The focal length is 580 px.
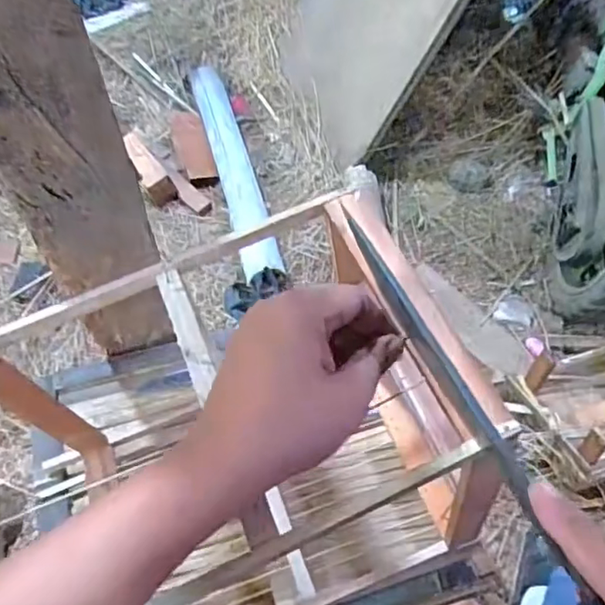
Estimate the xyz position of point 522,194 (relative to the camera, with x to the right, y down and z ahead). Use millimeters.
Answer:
(519, -254, 1362)

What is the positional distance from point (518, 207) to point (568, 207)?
223mm

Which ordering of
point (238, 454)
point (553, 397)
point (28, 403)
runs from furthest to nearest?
point (553, 397) > point (28, 403) > point (238, 454)

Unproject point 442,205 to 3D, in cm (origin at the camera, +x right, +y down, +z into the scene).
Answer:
(32.5, -22.5, 133.9)

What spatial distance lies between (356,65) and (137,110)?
0.569m

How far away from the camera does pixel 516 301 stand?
1.159 meters

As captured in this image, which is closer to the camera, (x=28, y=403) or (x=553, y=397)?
(x=28, y=403)

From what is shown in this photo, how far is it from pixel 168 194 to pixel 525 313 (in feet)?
2.649

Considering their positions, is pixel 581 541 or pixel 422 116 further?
pixel 422 116

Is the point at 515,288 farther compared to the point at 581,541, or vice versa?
the point at 515,288

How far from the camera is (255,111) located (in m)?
1.494

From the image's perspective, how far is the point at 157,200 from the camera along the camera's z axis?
1299 mm

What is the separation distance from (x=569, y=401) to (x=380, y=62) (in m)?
0.875

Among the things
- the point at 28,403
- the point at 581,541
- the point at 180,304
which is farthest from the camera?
the point at 28,403

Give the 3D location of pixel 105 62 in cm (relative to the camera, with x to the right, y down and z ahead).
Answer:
(-54.2, -66.1, 158.6)

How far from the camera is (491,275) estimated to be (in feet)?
3.997

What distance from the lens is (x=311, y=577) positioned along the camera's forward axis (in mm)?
487

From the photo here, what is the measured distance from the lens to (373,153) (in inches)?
52.12

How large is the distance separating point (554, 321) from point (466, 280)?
188 millimetres

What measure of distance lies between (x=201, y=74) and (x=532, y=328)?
1.050 meters

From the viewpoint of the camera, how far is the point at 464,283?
1.199 meters

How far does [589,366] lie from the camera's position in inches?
41.29

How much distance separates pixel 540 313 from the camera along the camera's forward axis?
1144mm
